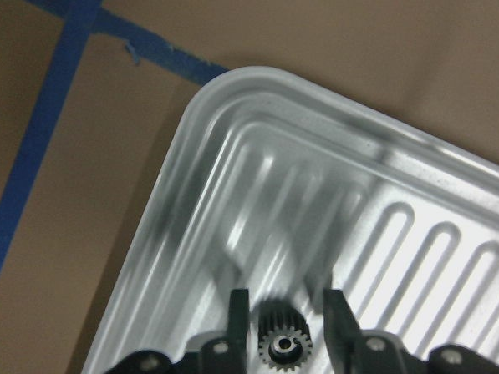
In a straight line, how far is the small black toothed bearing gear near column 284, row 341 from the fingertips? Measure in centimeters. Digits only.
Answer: 1
